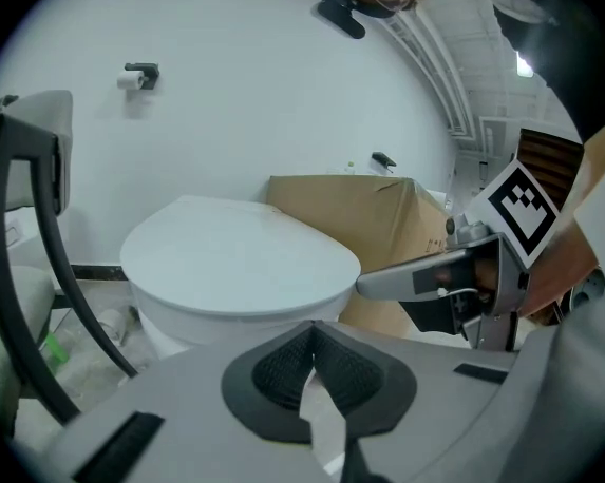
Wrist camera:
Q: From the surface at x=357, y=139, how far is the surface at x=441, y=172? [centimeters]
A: 235.9cm
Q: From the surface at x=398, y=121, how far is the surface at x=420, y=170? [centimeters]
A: 82.3cm
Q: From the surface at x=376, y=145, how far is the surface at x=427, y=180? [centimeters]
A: 139.5cm
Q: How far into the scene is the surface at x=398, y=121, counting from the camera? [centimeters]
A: 125.1cm
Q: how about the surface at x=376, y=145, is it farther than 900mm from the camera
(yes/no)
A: yes
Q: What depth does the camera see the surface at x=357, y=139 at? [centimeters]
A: 110.0cm
